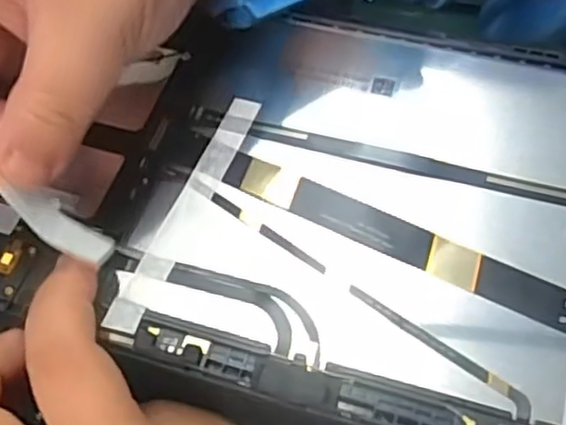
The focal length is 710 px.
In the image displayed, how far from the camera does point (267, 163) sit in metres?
0.23

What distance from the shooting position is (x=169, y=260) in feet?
0.69

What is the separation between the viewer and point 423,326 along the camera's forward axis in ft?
0.65

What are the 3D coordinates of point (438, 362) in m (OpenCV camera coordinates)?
(0.042, 0.041, 0.190)

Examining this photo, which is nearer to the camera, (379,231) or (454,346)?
(454,346)

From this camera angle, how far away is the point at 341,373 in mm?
187

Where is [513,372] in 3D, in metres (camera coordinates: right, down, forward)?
(0.062, 0.043, 0.188)

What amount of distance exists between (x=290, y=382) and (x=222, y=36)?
0.439 ft

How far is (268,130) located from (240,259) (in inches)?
2.00

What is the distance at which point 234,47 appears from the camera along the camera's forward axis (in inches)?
10.30

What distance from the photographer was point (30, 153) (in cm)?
18.8

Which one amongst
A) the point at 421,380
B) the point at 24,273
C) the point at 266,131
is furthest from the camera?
the point at 266,131

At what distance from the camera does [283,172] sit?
0.23 meters

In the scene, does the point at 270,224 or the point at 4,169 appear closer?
the point at 4,169

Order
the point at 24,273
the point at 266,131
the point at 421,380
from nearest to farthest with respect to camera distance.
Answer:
the point at 421,380
the point at 24,273
the point at 266,131

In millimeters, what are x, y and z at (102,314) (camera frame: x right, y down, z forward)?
(-52, 29, 202)

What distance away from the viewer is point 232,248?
0.702 feet

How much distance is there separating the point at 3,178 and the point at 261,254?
2.98 inches

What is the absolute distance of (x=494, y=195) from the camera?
0.22 metres

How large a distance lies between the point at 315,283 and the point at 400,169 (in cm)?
5.0

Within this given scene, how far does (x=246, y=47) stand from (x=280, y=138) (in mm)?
44

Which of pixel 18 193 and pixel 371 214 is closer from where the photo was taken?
pixel 18 193
